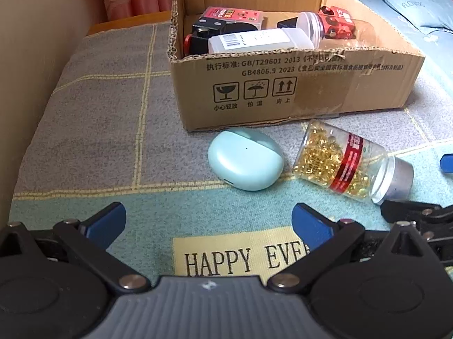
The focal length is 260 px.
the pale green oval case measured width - 59 mm
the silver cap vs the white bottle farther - The white bottle
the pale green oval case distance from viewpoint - 188 mm
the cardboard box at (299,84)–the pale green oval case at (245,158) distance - 77 mm
